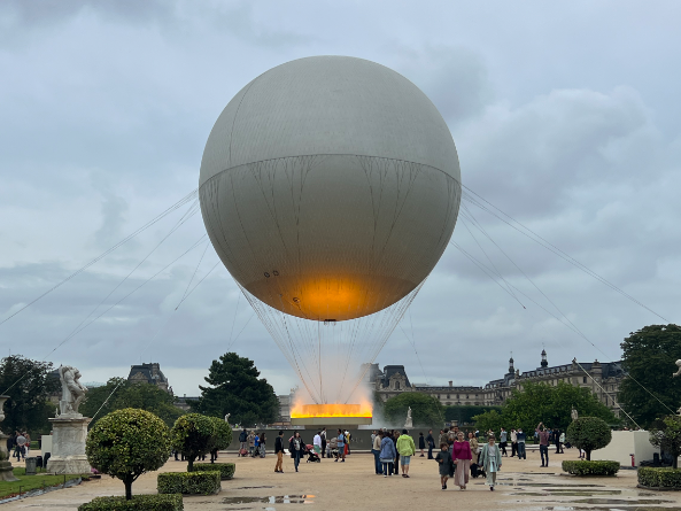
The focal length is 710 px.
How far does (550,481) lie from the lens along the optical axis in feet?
74.7

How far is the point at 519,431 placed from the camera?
1631 inches

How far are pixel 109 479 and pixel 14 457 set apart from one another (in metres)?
25.7

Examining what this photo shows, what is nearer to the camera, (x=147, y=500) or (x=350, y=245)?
(x=147, y=500)

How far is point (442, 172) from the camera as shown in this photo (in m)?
29.2

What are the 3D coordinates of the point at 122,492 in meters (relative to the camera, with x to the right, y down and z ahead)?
(-6.24, 6.76, 20.20)

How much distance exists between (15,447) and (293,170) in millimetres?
38995

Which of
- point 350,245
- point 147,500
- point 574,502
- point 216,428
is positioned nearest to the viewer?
point 147,500

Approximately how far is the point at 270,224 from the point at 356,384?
13122mm

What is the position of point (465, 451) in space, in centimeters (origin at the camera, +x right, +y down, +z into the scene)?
(369, 578, 2096)

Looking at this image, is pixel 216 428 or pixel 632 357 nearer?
pixel 216 428

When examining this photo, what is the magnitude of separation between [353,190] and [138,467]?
50.7 feet

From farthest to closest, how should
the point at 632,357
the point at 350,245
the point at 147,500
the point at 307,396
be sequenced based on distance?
the point at 632,357
the point at 307,396
the point at 350,245
the point at 147,500

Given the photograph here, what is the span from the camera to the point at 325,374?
3671cm

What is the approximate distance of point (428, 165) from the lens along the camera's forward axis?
92.7 ft

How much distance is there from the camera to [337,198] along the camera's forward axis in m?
26.8

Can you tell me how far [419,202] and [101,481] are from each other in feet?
51.4

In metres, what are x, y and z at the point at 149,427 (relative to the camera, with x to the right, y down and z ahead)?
(-3.73, 3.37, 13.83)

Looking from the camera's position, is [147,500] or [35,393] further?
[35,393]

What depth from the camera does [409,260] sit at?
98.2 feet

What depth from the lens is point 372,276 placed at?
2969 cm

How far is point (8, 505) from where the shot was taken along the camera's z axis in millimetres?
17178

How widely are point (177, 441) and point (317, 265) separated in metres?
10.7
